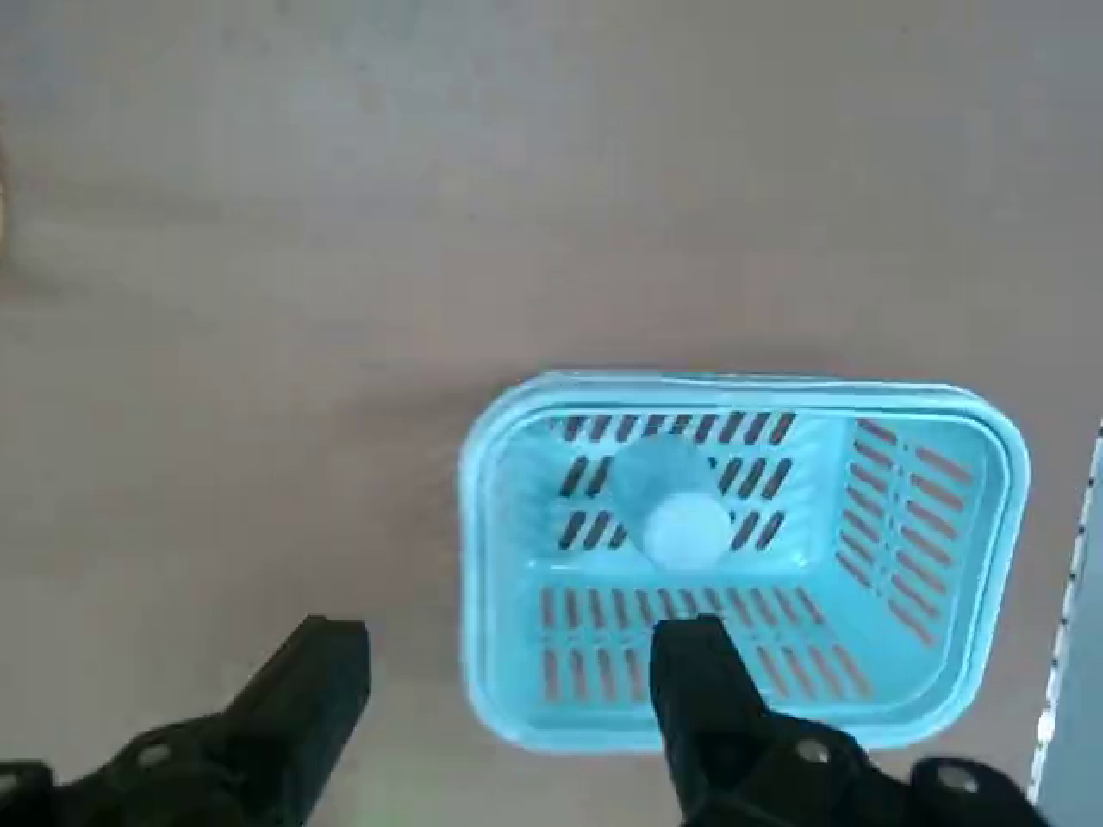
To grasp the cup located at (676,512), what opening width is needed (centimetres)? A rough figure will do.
6 centimetres
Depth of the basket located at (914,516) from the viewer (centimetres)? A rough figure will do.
40 centimetres
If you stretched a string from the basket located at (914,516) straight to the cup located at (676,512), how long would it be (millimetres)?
144 millimetres
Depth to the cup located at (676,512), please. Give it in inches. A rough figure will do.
15 inches
